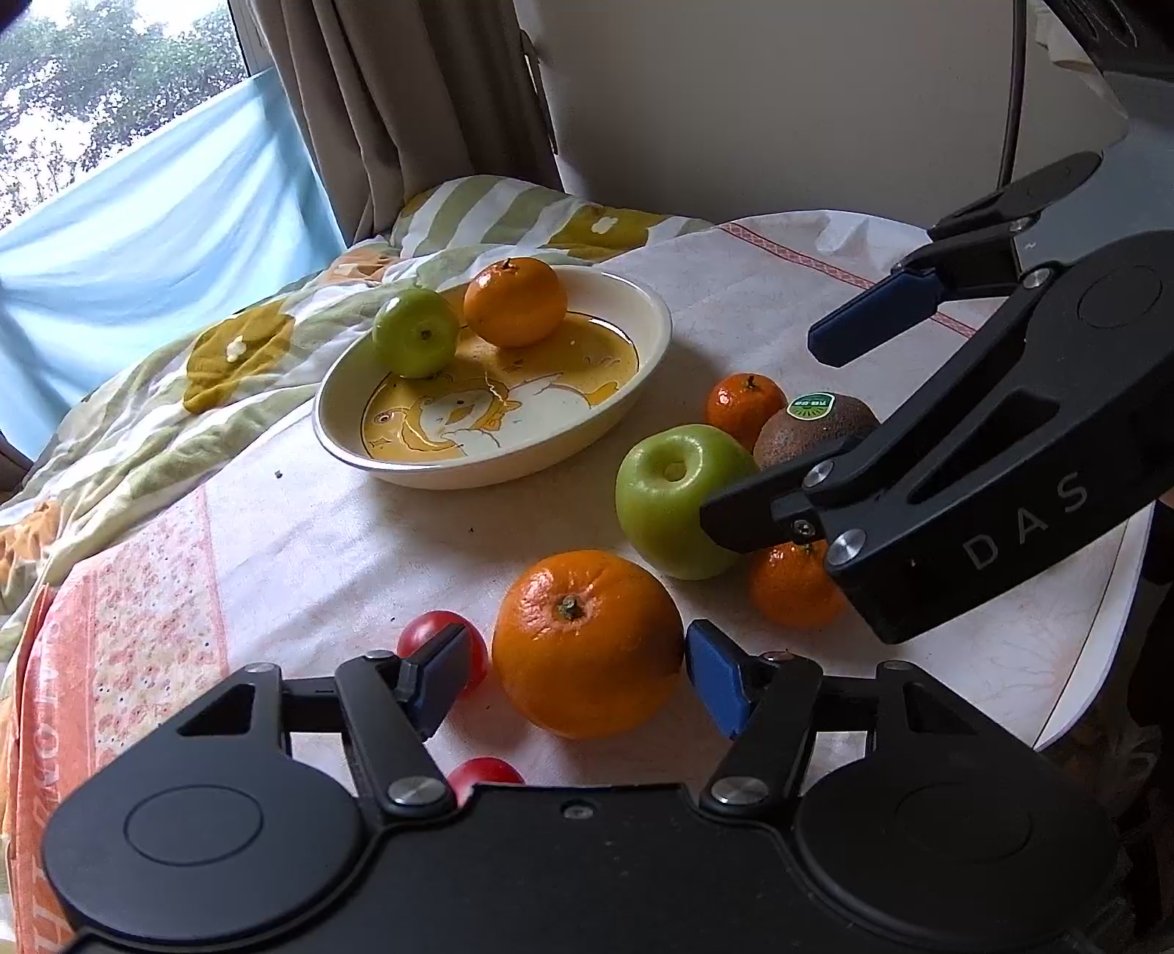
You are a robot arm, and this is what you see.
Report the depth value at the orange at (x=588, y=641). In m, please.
0.127 metres
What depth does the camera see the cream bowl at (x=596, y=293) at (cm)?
32.4 centimetres
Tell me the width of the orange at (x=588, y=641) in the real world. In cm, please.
4.9 centimetres
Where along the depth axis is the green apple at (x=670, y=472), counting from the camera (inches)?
7.2 inches
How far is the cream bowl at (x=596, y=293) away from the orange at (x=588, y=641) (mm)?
258 millimetres
